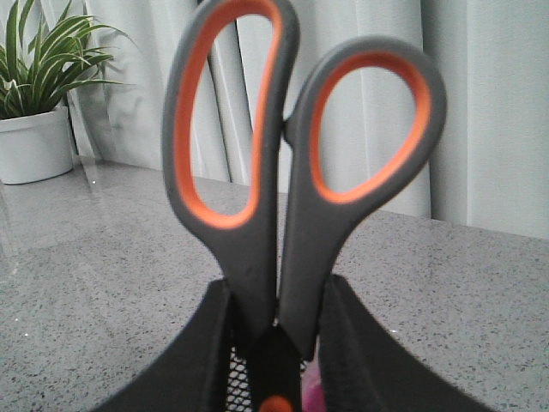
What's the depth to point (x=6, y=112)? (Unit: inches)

32.0in

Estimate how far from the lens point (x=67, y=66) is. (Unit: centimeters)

84.7cm

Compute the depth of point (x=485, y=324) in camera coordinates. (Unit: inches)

11.9in

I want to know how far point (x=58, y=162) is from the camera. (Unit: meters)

0.877m

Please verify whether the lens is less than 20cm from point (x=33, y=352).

no

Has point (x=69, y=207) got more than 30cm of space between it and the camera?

yes

